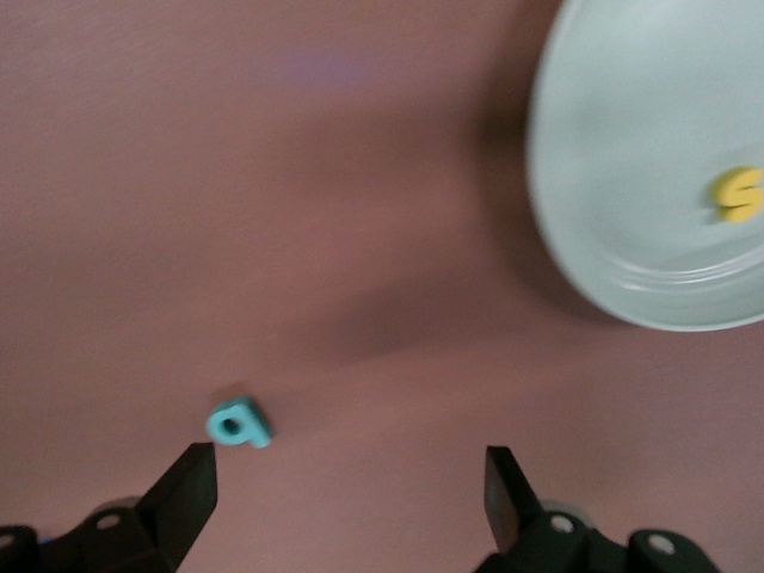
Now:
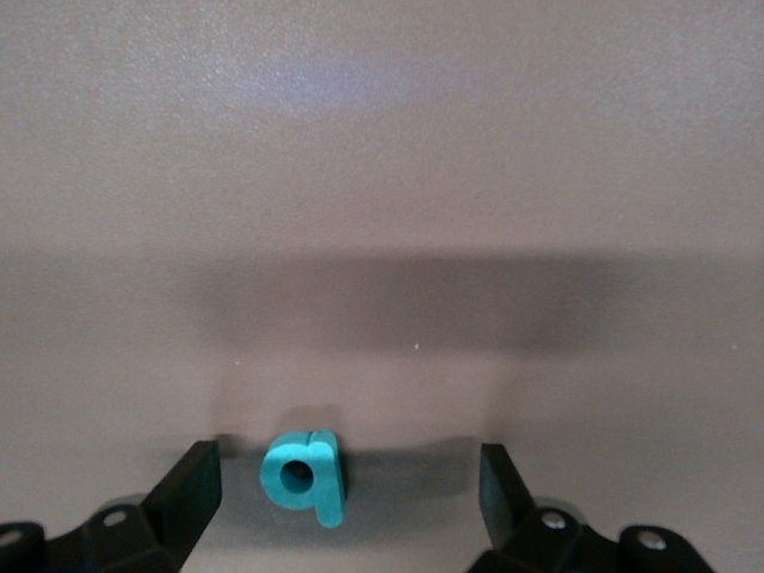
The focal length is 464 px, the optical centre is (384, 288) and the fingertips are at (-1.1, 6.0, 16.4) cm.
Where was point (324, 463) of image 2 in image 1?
[245, 416]
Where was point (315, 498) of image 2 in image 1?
[247, 435]
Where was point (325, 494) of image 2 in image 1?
[252, 432]
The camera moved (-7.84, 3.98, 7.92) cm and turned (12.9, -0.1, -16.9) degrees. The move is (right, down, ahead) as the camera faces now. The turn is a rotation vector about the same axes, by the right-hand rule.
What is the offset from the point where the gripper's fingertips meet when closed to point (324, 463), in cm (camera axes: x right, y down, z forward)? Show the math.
Same point in image 1: (245, 416)
Lens distortion: small
Corrected for the turn = (245, 416) rotated by (-12.9, 0.1, 16.9) degrees = (185, 484)
Disparity in x = 185 - 324 = -139 px
Pixels from centre = 185 - 384 = -199 px
Depth = (focal length · move right - pixels from centre · move ahead) / disparity = (464 · (-7.84) - (-199) · 7.92) / (-139) = (-3637.76 - (-1576.08)) / (-139) = -2061.68 / (-139) = 14.8 cm
Right of the camera = (x - centre x) · depth / focal length = (324 - 384) · 14.8 / 464 = -1.9 cm
Down from the camera = (y - centre y) · depth / focal length = (463 - 288) · 14.8 / 464 = 5.6 cm
From the fingertips = (right, down, depth) - fingertips = (-1.9, 5.6, 14.8) - (-1.1, 6.0, 16.4) = (-0.8, -0.4, -1.6) cm
Between the fingers? yes
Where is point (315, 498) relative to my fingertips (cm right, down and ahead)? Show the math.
Same point in image 1: (247, 435)
Lens distortion: small
Corrected for the turn = (247, 435) rotated by (-12.9, 0.1, 16.9) degrees = (179, 506)
Disparity in x = 179 - 315 = -136 px
Pixels from centre = 179 - 384 = -205 px
Depth = (focal length · move right - pixels from centre · move ahead) / disparity = (464 · (-7.84) - (-205) · 7.92) / (-136) = (-3637.76 - (-1623.6)) / (-136) = -2014.16 / (-136) = 14.8 cm
Right of the camera = (x - centre x) · depth / focal length = (315 - 384) · 14.8 / 464 = -2.2 cm
Down from the camera = (y - centre y) · depth / focal length = (498 - 288) · 14.8 / 464 = 6.7 cm
From the fingertips = (right, down, depth) - fingertips = (-2.2, 6.7, 14.8) - (-1.1, 6.0, 16.4) = (-1.1, 0.7, -1.6) cm
Between the fingers? yes
